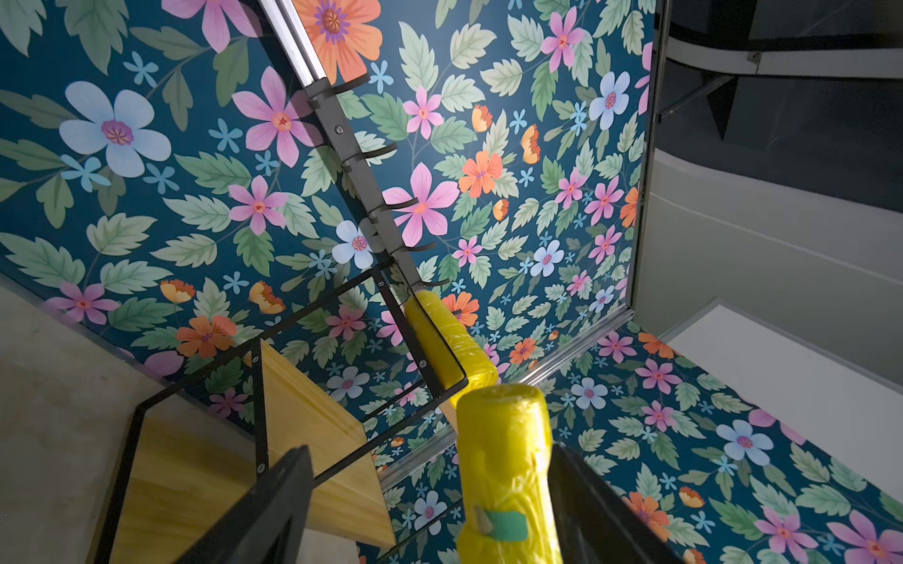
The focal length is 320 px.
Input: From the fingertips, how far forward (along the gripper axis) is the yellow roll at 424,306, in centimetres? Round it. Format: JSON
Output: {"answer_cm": 26}
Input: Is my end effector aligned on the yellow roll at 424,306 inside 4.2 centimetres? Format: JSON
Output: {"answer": false}
